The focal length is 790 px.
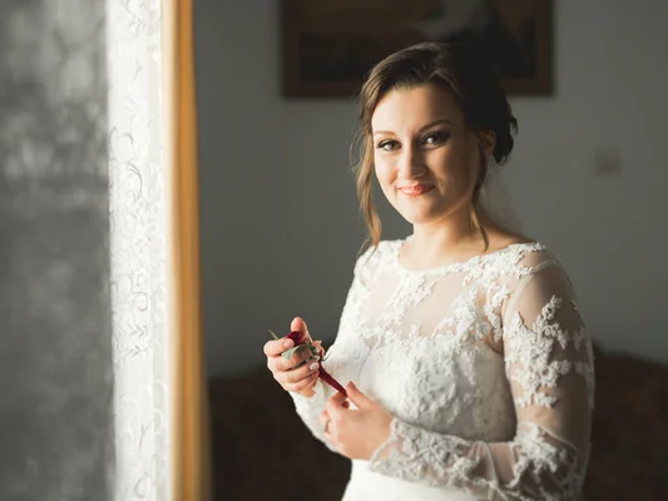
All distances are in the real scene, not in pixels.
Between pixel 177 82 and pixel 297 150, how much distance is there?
139 cm

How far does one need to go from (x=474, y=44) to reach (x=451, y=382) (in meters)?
1.97

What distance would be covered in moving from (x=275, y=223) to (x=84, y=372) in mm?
1591

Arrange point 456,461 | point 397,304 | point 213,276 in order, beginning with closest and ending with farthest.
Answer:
point 456,461
point 397,304
point 213,276

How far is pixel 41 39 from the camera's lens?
55.7 inches

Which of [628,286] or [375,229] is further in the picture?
[628,286]

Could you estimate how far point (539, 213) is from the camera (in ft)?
10.2

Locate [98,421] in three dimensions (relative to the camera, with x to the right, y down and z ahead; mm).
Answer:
(-455, 330, 1533)

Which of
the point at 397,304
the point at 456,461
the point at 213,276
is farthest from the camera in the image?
the point at 213,276

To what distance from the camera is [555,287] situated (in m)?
1.30

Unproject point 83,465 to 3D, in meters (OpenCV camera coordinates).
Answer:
(-0.48, 0.41, 1.51)

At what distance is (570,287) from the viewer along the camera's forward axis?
52.0 inches

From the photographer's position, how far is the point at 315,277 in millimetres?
3075

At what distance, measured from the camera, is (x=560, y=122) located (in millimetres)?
3075

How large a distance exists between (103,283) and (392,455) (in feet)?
2.14

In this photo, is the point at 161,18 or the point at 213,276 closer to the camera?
the point at 161,18

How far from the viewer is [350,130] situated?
3.03 metres

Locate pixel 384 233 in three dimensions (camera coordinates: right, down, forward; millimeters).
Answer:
(191, -65, 3023)

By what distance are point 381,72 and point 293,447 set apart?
162 cm

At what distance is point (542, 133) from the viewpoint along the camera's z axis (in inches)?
121

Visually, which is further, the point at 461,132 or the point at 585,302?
the point at 585,302

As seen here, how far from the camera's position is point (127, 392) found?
160 cm

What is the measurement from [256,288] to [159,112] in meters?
1.48
